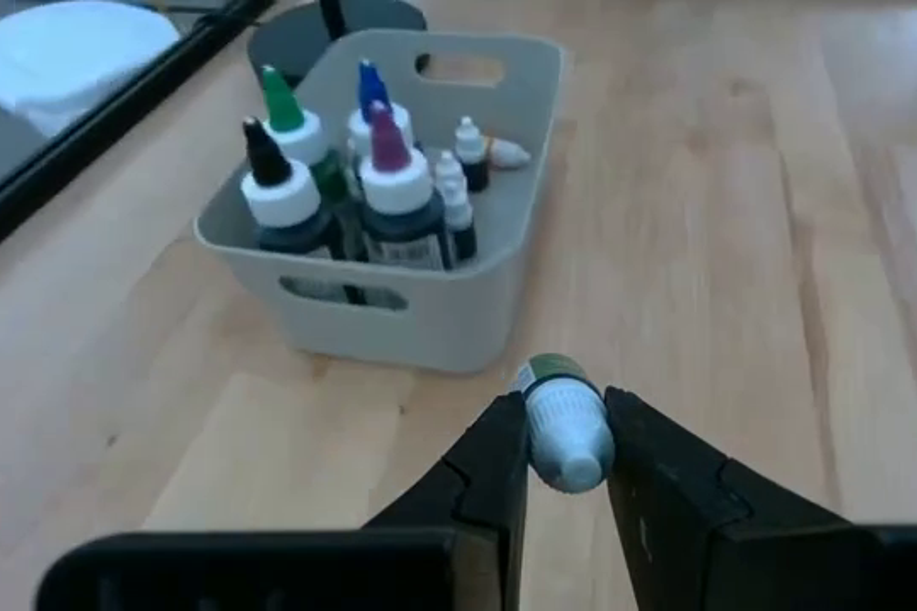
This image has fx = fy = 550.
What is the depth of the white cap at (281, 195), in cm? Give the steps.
Real size ≈ 2.6 cm
Opposite edges: (249, 205), (314, 186)
Apparent size = √((314 − 249)² + (205 − 186)²) = 68 px
Depth = focal length × real size / apparent size = 550 × 2.6 / 68 = 21.0 cm
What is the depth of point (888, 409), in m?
0.252
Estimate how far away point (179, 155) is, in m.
0.407
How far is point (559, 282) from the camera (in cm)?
31.1
